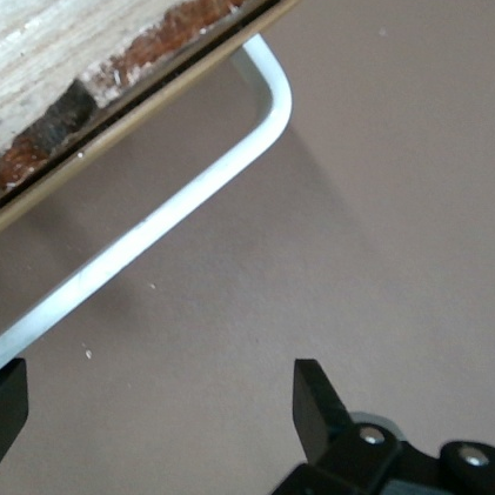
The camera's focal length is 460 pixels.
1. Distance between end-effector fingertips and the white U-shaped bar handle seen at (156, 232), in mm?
~67 millimeters
